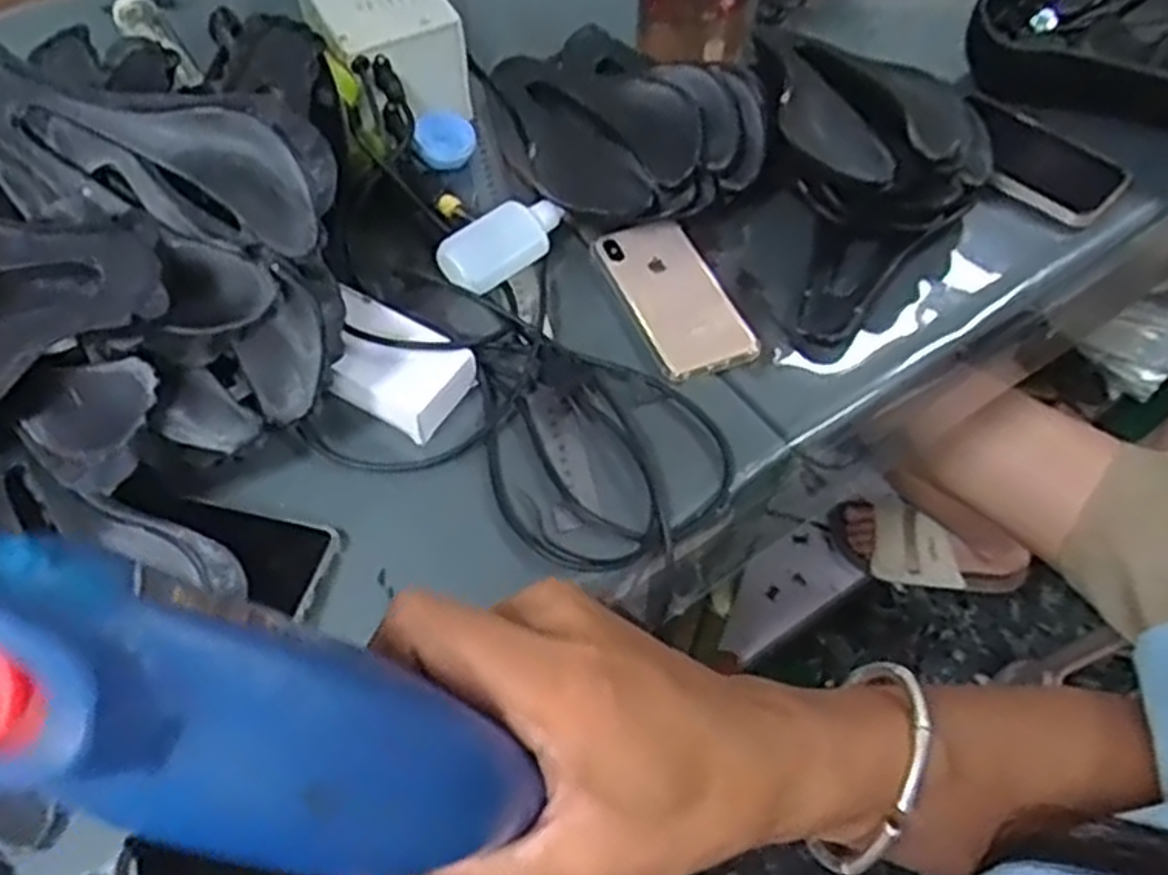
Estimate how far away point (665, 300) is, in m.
0.650
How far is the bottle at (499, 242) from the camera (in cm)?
66.7
